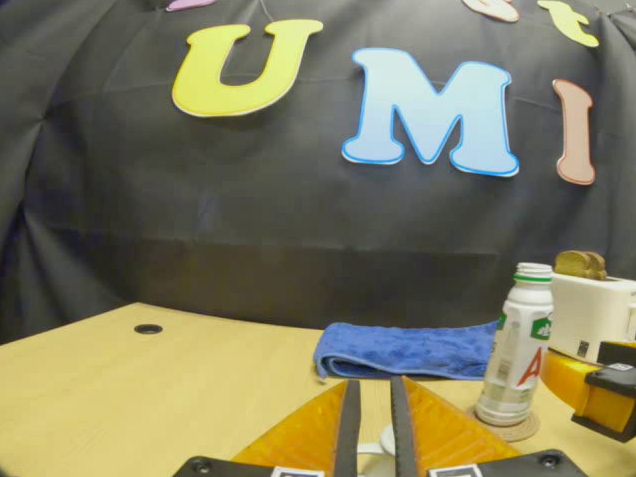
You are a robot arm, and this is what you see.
Input: whats closer to the camera the bottle or point (x=249, y=262)
Output: bottle
Input: Where along the depth axis is point (x=532, y=208), counting from the camera, in cm?
Output: 66.4
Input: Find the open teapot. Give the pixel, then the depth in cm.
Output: open teapot not found
Input: Say the depth of point (x=500, y=99). Report lengths in cm.
Output: 67.1
